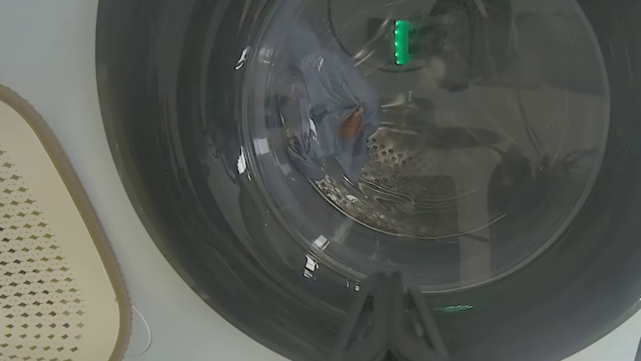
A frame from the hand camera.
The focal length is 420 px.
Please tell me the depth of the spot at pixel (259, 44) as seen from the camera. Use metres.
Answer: 0.367 m
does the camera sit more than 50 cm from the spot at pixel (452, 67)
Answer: No
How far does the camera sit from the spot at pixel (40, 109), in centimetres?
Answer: 42.8 cm
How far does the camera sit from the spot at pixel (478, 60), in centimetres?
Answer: 34.1 cm
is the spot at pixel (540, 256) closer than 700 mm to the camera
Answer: Yes
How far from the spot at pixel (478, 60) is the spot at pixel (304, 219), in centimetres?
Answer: 21.7 cm
